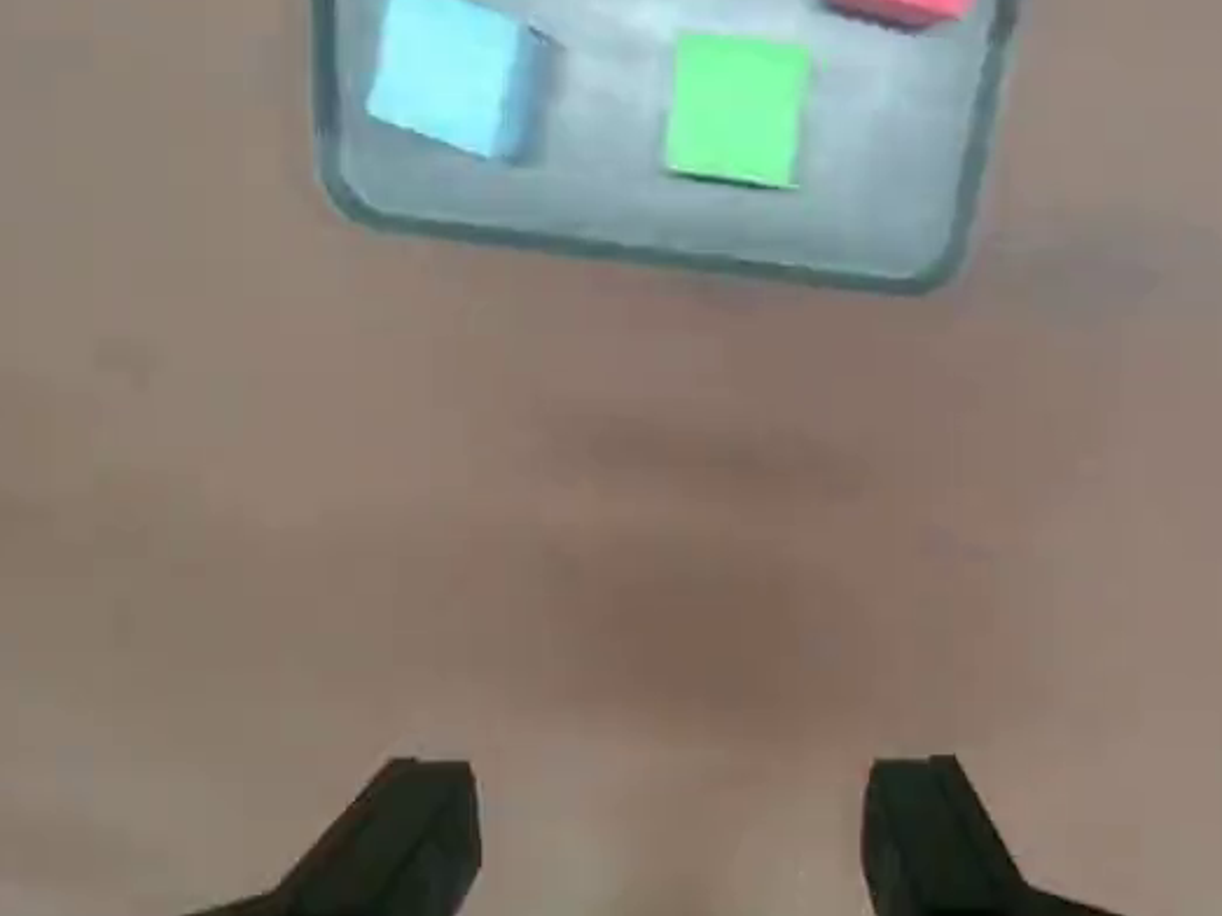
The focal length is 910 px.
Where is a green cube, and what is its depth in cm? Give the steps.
Position in the image: (741, 87)
Edge pixels: (726, 178), (746, 37)
Span in the image = sqrt((746 - 726)^2 + (178 - 37)^2) = 142 px
Actual span: about 6.2 cm
Distance = focal length * actual span / span in the image = 910 * 6.2 / 142 = 39.7 cm
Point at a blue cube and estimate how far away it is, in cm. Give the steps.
Position in the image: (456, 64)
Edge pixels: (379, 44), (533, 100)
Span in the image = sqrt((533 - 379)^2 + (100 - 44)^2) = 164 px
Actual span: about 7.4 cm
Distance = focal length * actual span / span in the image = 910 * 7.4 / 164 = 41.1 cm
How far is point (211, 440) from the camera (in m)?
0.533
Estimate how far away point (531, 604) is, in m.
0.579
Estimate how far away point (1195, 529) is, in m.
0.575
